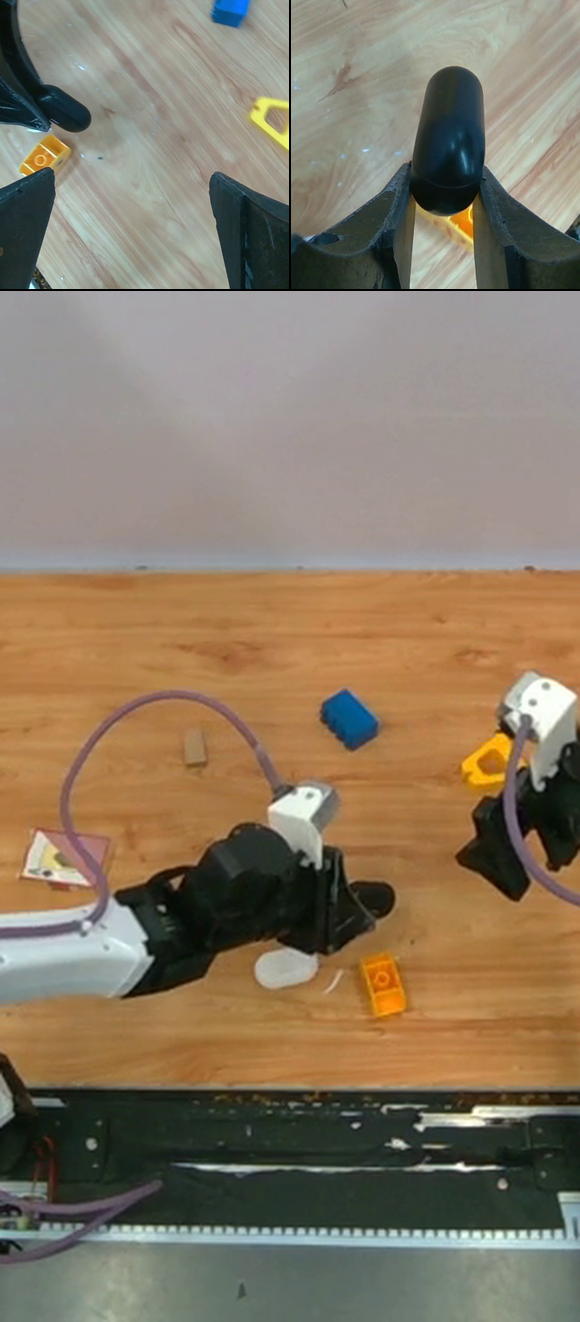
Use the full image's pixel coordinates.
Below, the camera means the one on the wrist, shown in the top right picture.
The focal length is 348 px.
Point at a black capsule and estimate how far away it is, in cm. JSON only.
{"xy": [447, 136], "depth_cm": 10.9}
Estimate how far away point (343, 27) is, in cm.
20.7
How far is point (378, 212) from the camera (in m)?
0.093
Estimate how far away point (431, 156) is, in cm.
10.7
